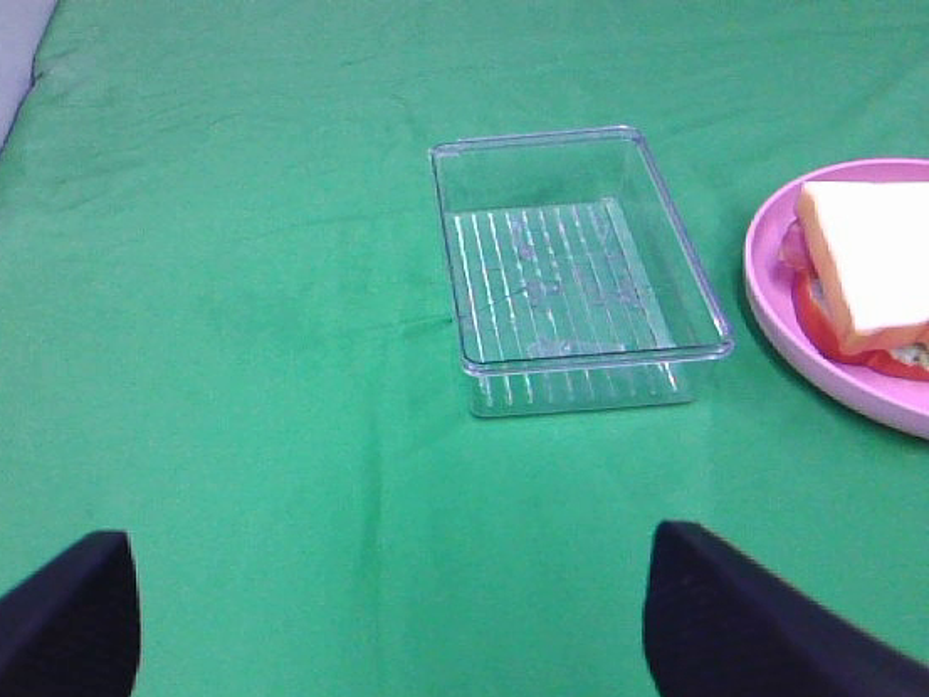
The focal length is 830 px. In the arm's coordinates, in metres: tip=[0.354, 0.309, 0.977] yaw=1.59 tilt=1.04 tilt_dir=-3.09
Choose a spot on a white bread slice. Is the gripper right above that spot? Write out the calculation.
White bread slice: at (867, 227)
Spot straight below the gripper: below the image
Offset right in the image ~ 0.249 m
Offset up in the image ~ 0.283 m
Image right, in the arm's axes = (cos(yaw), sin(yaw)) = (cos(1.59), sin(1.59)) = (-0.019, 1.000)
Image up, in the arm's axes = (-sin(yaw), cos(yaw)) = (-1.000, -0.019)
Move = offset right * image right + offset up * image up = 0.249 * (-0.019, 1.000) + 0.283 * (-1.000, -0.019) = (-0.288, 0.244) m
Goal = tip + move = (0.354, 0.309) + (-0.288, 0.244) = (0.066, 0.553) m
Distance to move = sqrt((-0.288)**2 + 0.244**2) = 0.377 m
Lined up (within 0.02 m)? 0.377 >= 0.02, so no
